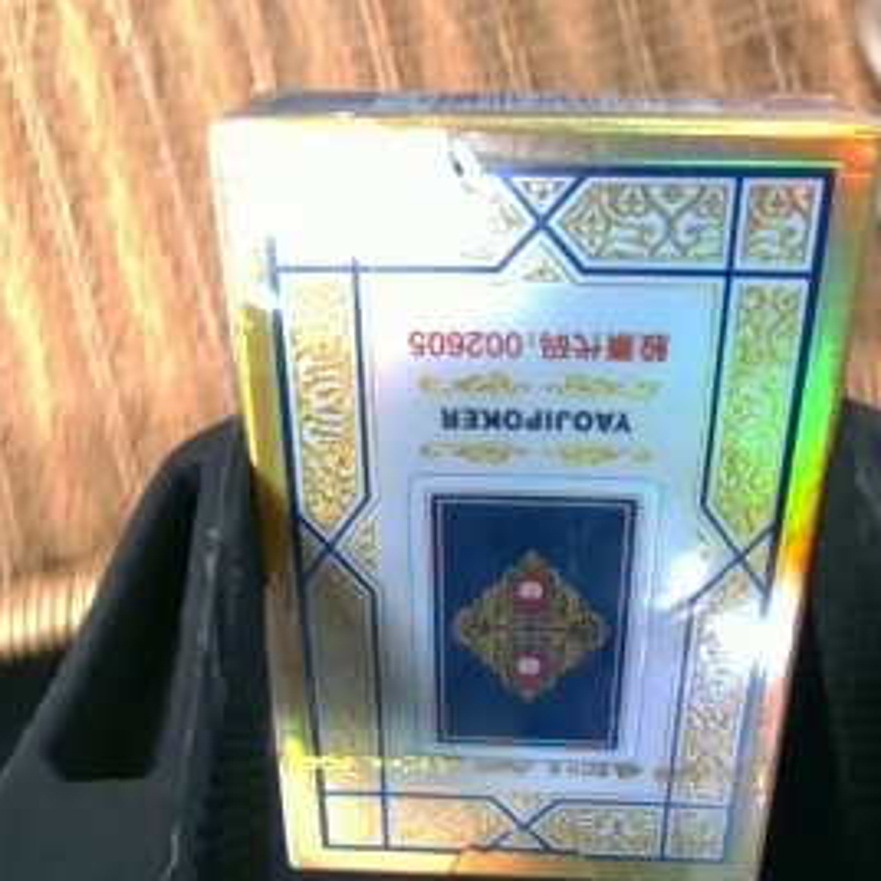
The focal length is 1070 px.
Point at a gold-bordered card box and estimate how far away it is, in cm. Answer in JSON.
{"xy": [544, 271], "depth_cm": 9.5}
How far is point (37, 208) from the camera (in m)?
0.25
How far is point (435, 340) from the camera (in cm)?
9.9
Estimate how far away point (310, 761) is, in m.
0.12
